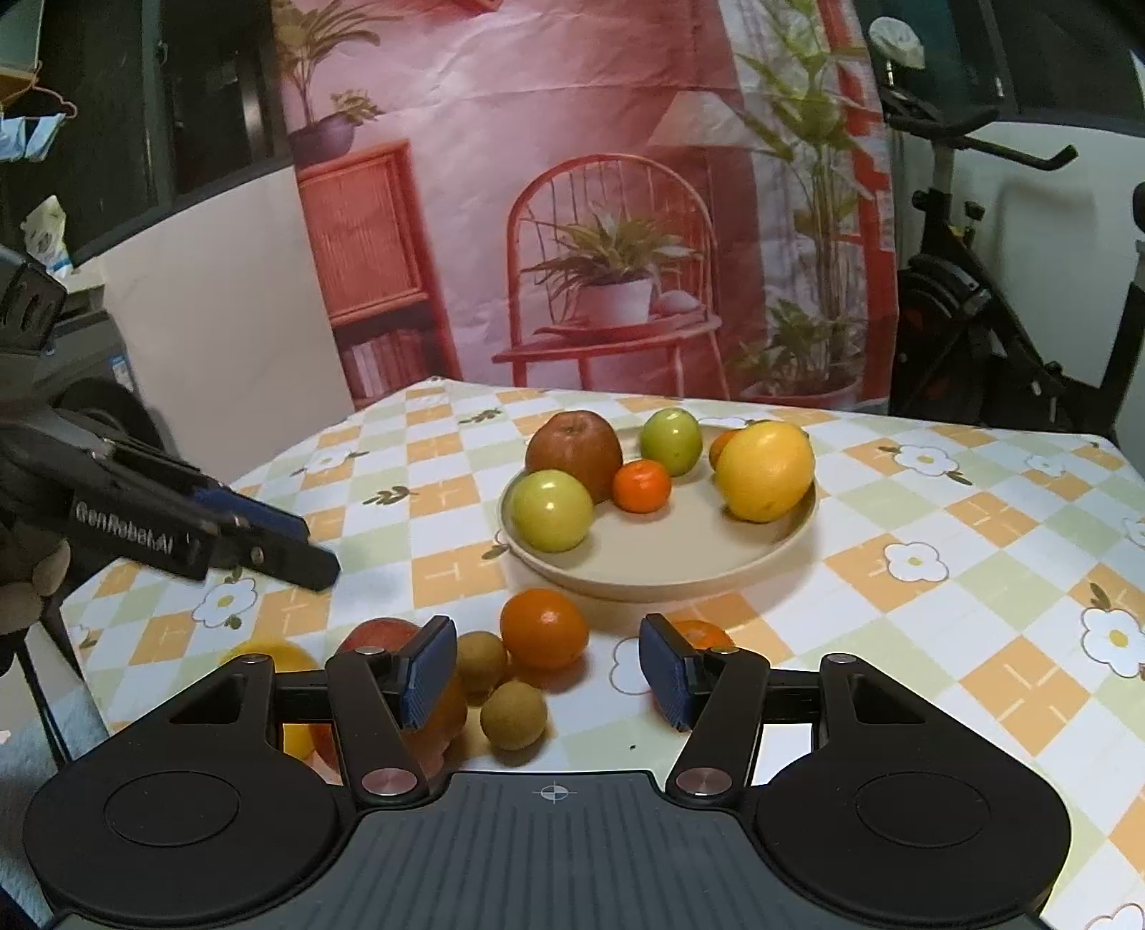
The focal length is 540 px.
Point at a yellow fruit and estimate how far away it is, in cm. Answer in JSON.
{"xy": [290, 654], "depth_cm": 19.7}
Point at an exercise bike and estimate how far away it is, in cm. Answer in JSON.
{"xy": [955, 304], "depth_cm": 90.0}
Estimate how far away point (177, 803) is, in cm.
4.3
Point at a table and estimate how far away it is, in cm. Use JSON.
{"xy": [967, 544], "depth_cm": 24.6}
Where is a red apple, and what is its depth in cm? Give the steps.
Location: (573, 451)
Endpoints: (536, 430), (619, 469)
Size in the image = √((619 - 536)² + (469 - 430)²) = 92 px
Actual size ≈ 5.9 cm
Depth = focal length · actual size / size in the image = 540 · 5.9 / 92 = 34.6 cm
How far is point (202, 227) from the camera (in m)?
0.964
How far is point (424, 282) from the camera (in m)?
0.871
